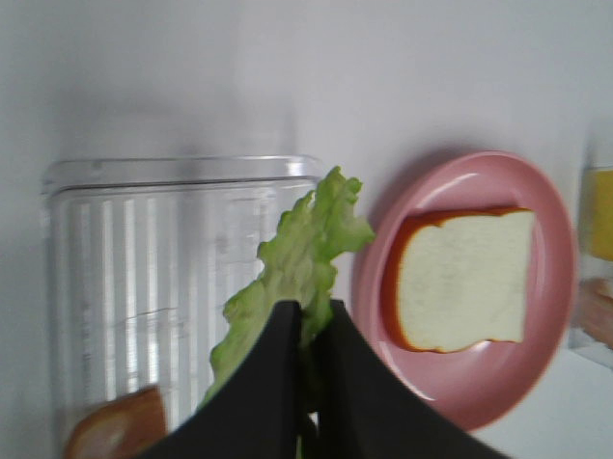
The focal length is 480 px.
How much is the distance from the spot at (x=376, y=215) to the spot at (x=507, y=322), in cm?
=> 14.3 centimeters
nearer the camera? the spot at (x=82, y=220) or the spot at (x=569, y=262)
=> the spot at (x=82, y=220)
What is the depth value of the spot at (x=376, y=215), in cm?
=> 33.7 centimeters
